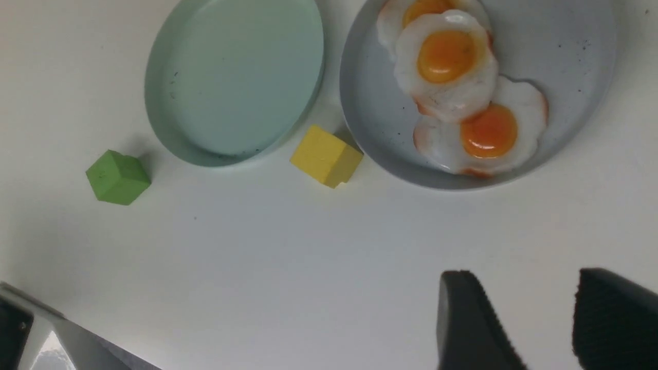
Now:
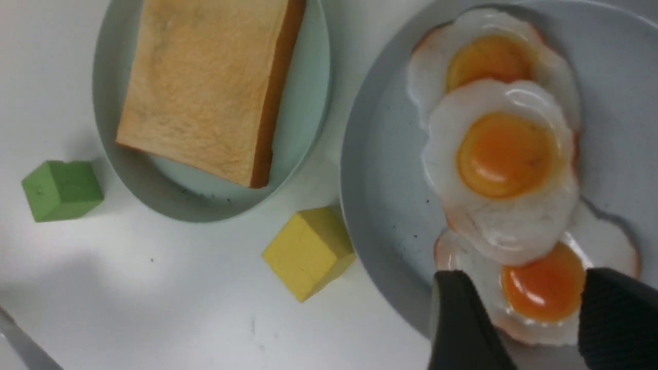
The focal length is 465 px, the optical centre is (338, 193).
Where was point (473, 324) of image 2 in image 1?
on the gripper
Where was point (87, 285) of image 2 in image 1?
[135, 259]
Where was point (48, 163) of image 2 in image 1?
[110, 151]
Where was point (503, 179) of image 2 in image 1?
[448, 70]
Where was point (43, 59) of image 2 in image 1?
[98, 94]
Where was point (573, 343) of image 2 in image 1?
[519, 165]
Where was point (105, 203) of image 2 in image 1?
[153, 186]
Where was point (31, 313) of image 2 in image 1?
[80, 303]
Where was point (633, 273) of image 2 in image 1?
[544, 106]
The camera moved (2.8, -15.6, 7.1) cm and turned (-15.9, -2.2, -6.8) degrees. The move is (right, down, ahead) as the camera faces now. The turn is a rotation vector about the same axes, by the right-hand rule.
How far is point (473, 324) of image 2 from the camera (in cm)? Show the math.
In image 1: it moves with the camera, so can't triangulate
Estimated depth ≈ 8.6 cm
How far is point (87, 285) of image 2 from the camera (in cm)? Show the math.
In image 1: (135, 259)
Lens distortion: small
Corrected for the turn = (135, 259) rotated by (15.9, 2.2, 6.8) degrees = (156, 106)
Parallax in y = 106 - 285 = -179 px
Pixels from centre = 106 - 193 = -87 px
Depth = (focal length × move down - pixels from centre × move ahead) / parallax = (465 × (-15.6) - (-87) × 7.1) / (-179) = (-7254 - (-617.7)) / (-179) = -6636.3 / (-179) = 37.1 cm
